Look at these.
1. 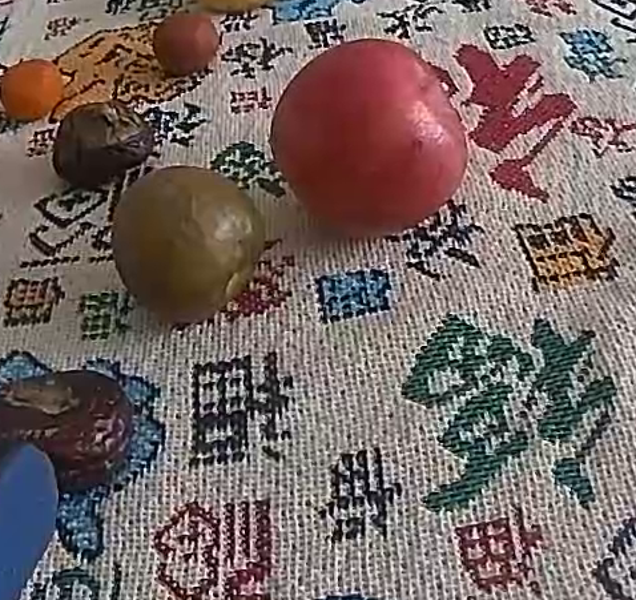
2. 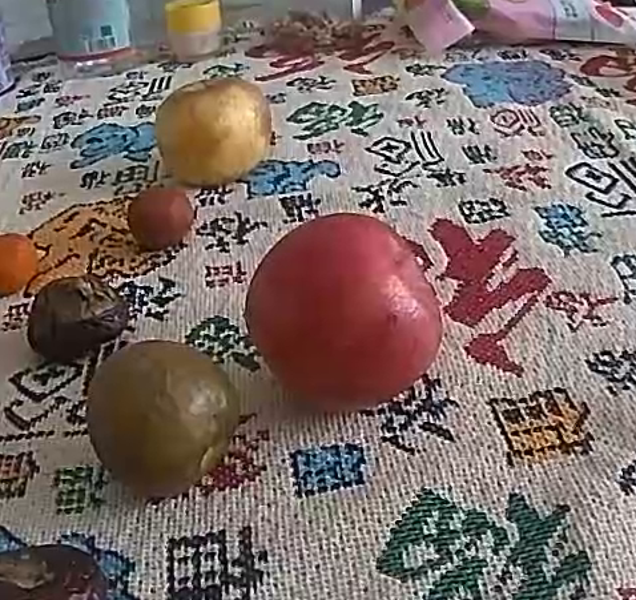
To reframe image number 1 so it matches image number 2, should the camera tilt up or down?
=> up
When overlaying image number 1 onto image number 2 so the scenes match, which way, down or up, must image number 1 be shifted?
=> down
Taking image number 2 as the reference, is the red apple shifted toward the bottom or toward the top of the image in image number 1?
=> toward the top
